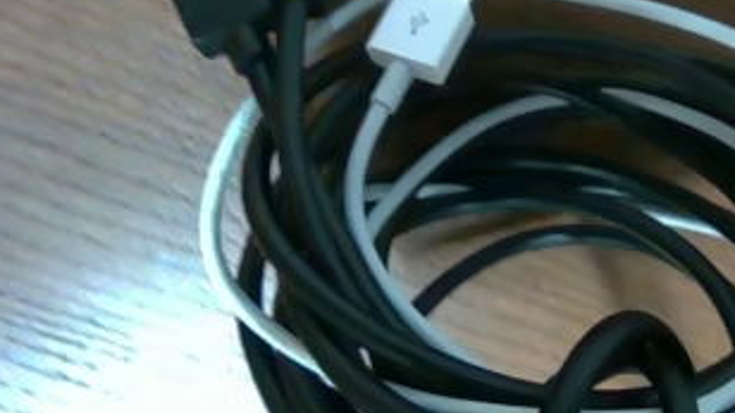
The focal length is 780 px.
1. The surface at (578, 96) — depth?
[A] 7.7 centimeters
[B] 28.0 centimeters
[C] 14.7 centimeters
[C] 14.7 centimeters
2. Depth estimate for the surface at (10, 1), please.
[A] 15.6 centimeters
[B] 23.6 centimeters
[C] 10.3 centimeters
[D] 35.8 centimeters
[A] 15.6 centimeters
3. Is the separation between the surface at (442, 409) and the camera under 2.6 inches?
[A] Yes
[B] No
[B] No
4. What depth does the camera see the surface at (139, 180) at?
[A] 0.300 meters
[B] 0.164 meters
[B] 0.164 meters
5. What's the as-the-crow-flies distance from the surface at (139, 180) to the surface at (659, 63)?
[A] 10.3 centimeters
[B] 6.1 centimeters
[A] 10.3 centimeters
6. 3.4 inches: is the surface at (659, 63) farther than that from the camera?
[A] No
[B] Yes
[B] Yes
